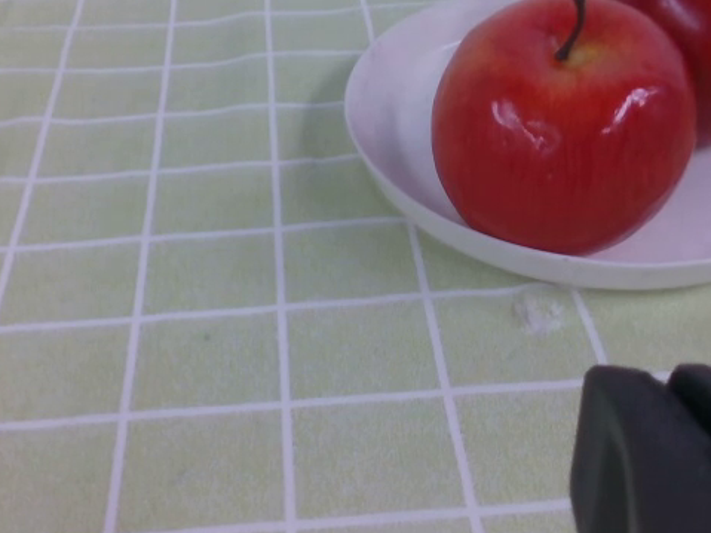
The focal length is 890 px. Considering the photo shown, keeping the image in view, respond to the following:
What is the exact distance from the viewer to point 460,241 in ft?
0.993

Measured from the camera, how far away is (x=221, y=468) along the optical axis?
0.255 m

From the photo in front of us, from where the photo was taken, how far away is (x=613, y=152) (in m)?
0.262

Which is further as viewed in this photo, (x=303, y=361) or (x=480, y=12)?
(x=480, y=12)

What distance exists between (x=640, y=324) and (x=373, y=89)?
0.149m

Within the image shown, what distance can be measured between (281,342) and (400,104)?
13.5 cm

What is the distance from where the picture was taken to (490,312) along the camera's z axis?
0.295m

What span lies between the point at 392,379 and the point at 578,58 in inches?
4.35

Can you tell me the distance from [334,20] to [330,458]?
0.839 ft

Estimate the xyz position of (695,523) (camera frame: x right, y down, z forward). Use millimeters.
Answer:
(28, 21, 77)

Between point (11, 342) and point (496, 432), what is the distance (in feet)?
0.519

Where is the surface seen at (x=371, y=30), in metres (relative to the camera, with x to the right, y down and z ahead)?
(0.008, -0.114, 0.433)

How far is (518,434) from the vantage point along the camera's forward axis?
261 mm

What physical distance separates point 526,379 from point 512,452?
27 millimetres

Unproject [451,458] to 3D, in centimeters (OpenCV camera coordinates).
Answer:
(2.7, 5.4, 25.6)

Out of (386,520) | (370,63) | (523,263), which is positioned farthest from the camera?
(370,63)

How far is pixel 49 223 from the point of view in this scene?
0.335 meters

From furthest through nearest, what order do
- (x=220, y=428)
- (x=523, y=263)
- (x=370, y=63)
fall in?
1. (x=370, y=63)
2. (x=523, y=263)
3. (x=220, y=428)

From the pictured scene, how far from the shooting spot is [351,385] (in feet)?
0.904

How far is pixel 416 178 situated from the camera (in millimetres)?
344

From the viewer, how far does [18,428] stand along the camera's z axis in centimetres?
26.7

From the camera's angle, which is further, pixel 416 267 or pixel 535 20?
pixel 416 267

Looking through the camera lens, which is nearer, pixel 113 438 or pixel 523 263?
pixel 113 438
